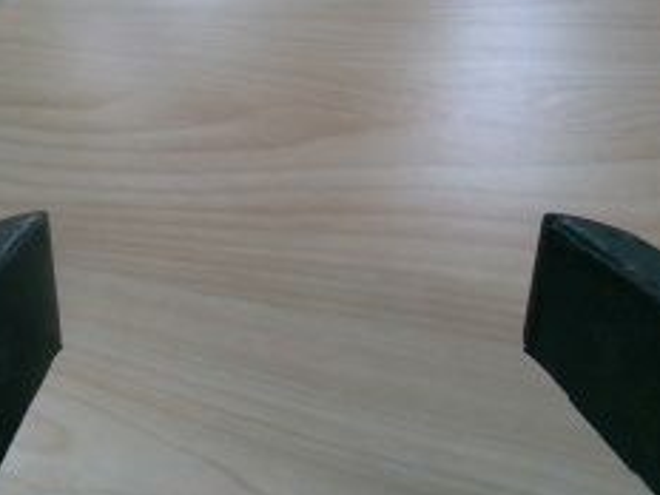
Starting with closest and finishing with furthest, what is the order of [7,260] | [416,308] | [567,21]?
[7,260] < [416,308] < [567,21]

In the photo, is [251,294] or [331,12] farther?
[331,12]

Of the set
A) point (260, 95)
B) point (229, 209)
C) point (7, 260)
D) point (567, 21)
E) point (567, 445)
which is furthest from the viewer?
point (567, 21)

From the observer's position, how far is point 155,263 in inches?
6.77

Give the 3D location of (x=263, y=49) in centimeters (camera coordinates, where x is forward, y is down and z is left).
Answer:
(24.7, -8.0, 2.8)

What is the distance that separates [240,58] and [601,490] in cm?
18.9

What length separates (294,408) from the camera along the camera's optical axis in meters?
0.144

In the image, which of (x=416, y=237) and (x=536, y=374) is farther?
(x=416, y=237)

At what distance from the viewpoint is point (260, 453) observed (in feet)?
0.448

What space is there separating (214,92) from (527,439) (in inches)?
6.21

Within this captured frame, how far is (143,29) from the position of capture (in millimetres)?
261

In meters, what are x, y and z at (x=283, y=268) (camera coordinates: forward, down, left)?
(0.170, 0.006, 0.013)

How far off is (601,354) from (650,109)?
0.154 meters

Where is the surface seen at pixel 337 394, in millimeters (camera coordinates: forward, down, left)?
(146, 34, -1)

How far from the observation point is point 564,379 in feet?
0.321

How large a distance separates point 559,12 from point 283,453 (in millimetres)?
212

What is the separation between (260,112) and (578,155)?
10.5 centimetres

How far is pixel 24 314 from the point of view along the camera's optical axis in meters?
0.085

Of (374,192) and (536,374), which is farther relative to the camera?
(374,192)

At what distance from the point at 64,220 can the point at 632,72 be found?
7.93 inches

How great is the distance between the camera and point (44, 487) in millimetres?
130

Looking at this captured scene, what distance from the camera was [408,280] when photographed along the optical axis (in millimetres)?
168

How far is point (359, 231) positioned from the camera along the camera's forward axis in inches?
7.06
